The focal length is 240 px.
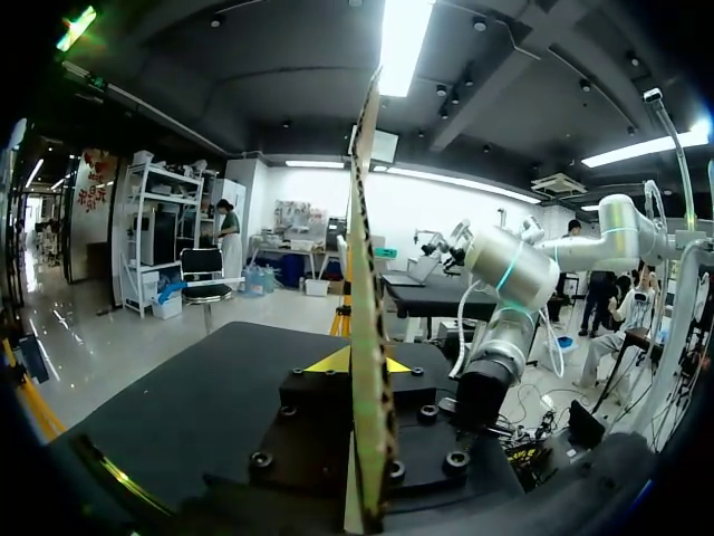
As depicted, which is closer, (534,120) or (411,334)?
(411,334)

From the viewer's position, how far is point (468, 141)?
13.574 ft

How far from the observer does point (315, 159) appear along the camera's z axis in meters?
4.561

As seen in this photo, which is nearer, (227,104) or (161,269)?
(161,269)

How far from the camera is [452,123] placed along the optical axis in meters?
2.933

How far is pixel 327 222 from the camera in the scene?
15.645 feet

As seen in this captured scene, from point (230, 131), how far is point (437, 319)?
4608 mm

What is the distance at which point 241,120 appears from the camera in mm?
3673

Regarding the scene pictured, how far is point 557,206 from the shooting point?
4305 mm

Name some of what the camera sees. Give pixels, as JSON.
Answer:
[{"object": "cardboard", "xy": [365, 222]}]

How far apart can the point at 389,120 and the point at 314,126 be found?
1613mm

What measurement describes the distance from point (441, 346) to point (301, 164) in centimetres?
453.8

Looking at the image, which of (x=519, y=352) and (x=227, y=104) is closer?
(x=519, y=352)

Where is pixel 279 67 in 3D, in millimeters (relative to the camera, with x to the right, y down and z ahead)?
(-1115, -2731, 2333)

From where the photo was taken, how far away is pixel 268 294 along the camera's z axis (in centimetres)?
375.3

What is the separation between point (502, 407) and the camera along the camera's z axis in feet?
4.044

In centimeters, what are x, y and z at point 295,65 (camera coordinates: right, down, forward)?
(-87.4, -269.4, 230.8)

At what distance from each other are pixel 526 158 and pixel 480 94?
3.123m
